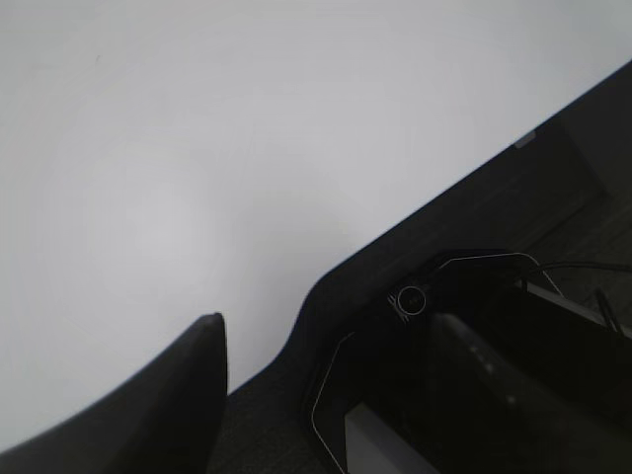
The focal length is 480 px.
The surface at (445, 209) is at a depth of 108.2 centimetres.
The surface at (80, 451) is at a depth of 6.5 centimetres.
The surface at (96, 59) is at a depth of 31.1 centimetres.
